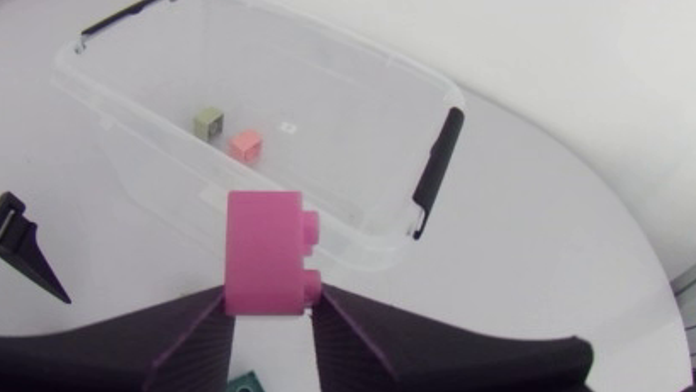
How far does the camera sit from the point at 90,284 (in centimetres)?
29.0

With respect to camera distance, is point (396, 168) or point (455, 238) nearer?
point (396, 168)

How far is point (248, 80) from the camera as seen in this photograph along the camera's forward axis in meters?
0.373

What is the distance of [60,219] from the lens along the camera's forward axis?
12.38 inches

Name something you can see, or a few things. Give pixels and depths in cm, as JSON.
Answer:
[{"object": "held brick", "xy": [269, 252], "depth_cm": 9.3}]

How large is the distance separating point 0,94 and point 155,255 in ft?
1.265

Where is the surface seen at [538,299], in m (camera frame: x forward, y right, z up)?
(0.419, 0.237, -0.123)

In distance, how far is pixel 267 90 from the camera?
14.64 inches

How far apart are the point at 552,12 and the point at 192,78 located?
53.6 centimetres

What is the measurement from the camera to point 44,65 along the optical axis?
0.433 m

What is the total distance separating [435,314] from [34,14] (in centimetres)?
84.7

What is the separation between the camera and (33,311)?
0.254 m

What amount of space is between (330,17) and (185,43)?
13.82 inches

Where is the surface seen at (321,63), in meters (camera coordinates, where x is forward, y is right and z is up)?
(0.332, -0.021, 0.118)

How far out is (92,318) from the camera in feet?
0.899

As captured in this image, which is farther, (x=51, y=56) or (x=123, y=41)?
(x=51, y=56)

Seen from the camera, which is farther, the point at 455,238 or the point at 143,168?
the point at 455,238

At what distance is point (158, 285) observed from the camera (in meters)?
0.312
